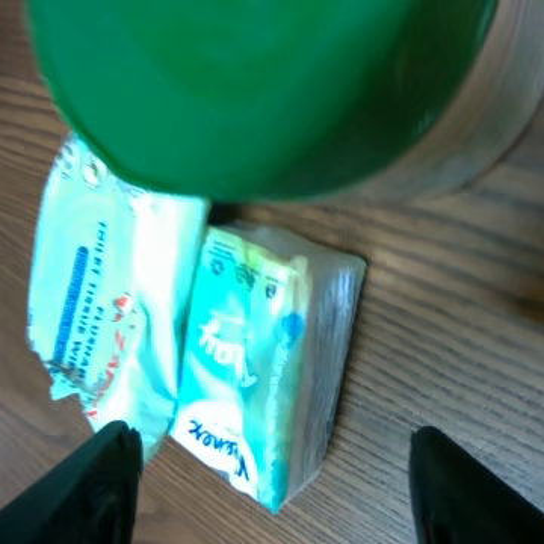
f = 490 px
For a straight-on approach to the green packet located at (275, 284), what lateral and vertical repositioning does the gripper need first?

0.1 in left and 0.6 in up

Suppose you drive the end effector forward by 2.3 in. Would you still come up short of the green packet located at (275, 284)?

Nope

